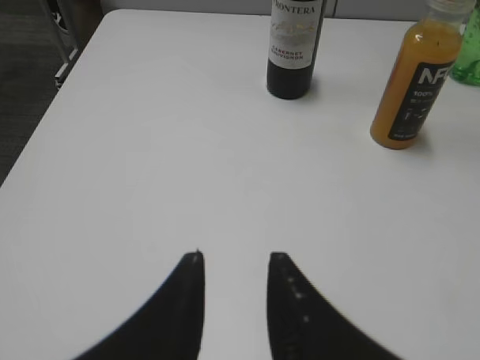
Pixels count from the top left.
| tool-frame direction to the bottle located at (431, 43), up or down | up |
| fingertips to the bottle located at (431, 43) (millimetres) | 339 |
